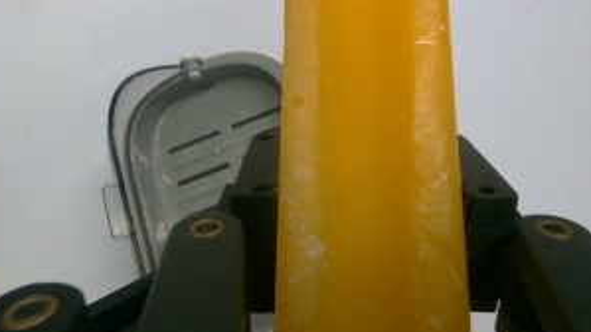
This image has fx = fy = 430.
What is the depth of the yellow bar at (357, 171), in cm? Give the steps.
Real span ≈ 3.1 cm
Edge pixels: (281, 171), (459, 171)
Apparent span = 459 − 281 = 178 px
Distance = focal length × real span ÷ apparent span = 430 × 3.1 ÷ 178 = 7.5 cm
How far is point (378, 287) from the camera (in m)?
0.070
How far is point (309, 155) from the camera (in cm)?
7.5
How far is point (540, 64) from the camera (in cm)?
27.3
